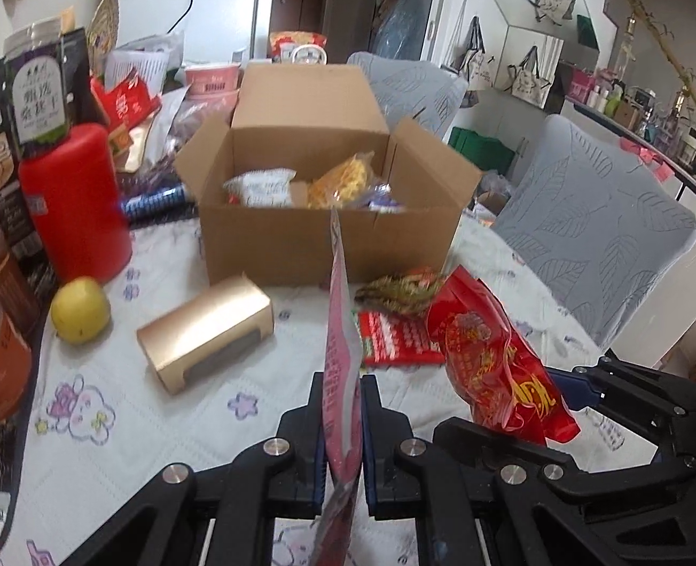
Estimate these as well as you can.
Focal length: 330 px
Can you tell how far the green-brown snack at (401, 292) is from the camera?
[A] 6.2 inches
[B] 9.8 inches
[B] 9.8 inches
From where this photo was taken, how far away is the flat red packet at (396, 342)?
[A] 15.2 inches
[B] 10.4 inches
[B] 10.4 inches
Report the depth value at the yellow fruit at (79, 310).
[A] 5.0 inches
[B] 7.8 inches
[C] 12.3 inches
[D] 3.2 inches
[B] 7.8 inches
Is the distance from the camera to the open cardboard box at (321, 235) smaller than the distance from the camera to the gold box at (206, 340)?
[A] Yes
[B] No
[B] No
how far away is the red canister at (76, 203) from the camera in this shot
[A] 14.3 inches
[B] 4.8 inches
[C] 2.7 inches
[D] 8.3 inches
[D] 8.3 inches
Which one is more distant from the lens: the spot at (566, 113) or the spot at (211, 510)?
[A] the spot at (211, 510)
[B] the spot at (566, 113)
[B] the spot at (566, 113)
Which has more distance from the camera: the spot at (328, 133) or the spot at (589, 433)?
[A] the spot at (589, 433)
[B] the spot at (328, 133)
[B] the spot at (328, 133)
